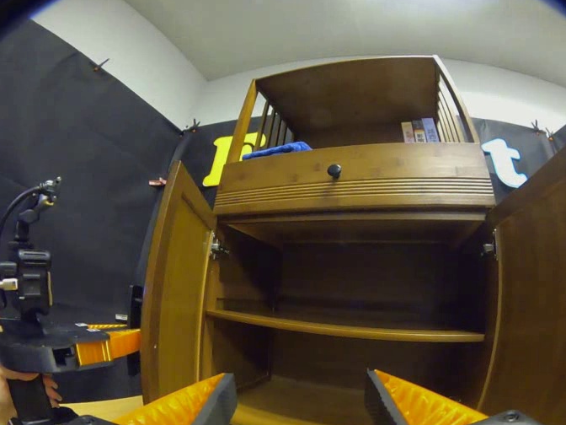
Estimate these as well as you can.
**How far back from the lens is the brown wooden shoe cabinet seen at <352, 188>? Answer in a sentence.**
It's 18.0 inches away.

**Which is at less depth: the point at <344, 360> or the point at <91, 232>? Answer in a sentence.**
The point at <344, 360> is closer to the camera.

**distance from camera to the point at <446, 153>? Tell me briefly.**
Depth: 16.0 inches.

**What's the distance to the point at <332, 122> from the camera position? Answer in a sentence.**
It's roughly 37.1 inches from the lens.

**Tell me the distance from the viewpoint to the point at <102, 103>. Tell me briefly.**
Estimated at 33.1 inches.

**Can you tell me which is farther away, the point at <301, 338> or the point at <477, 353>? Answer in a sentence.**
It's the point at <301, 338>.

